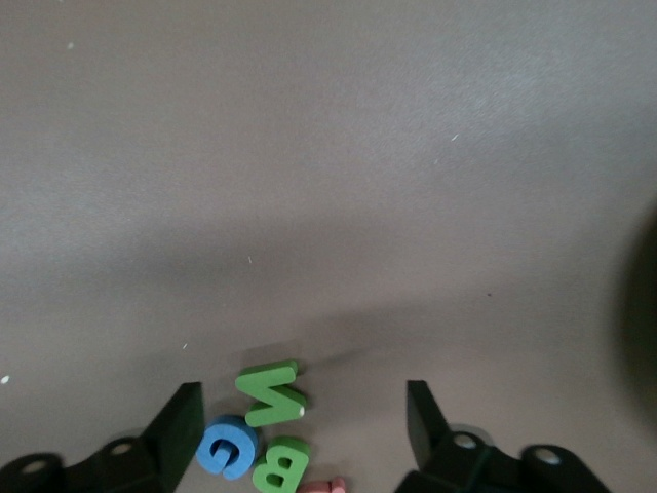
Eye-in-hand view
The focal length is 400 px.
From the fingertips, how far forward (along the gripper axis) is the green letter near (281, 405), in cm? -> approx. 4.1cm
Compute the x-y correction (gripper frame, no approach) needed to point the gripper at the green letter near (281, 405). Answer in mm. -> left by 14mm, down by 27mm
